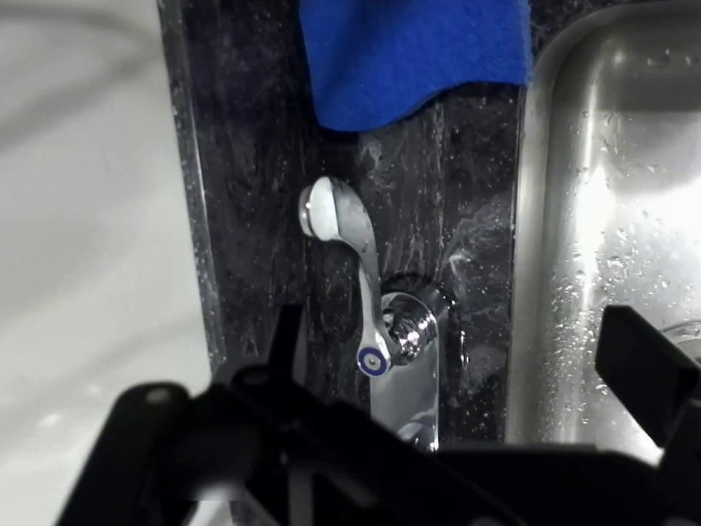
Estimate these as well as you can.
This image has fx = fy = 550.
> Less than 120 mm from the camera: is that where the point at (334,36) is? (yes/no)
no
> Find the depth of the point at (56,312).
210 mm
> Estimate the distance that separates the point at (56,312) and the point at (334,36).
186 mm
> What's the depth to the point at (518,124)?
278 mm
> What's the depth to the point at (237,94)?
263 mm
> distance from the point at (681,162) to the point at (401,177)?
199 mm
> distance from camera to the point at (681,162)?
367 mm
